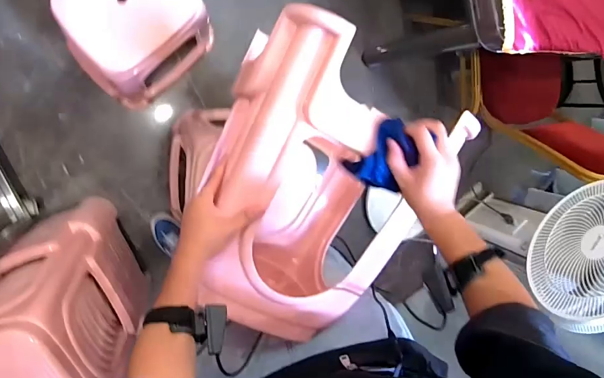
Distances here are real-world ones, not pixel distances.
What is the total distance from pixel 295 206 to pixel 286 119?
0.40 metres

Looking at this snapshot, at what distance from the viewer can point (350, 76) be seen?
1436 millimetres

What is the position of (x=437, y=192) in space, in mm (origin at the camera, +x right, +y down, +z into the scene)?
(190, 8, 543)

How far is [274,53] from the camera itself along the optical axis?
1.934 ft

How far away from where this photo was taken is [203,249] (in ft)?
1.79

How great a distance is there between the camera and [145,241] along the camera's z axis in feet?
4.52

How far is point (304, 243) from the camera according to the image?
95.2 centimetres

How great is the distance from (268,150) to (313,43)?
0.17 meters

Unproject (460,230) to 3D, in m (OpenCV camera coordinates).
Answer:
(0.216, 0.059, 0.520)

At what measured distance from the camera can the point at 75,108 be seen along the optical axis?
1115 mm

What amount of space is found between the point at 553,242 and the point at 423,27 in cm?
84.1

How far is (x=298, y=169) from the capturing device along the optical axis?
37.05 inches

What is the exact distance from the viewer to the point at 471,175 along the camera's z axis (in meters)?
1.60

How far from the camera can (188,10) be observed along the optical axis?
0.80 metres

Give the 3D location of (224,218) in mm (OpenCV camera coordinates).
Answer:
(-111, 42, 577)
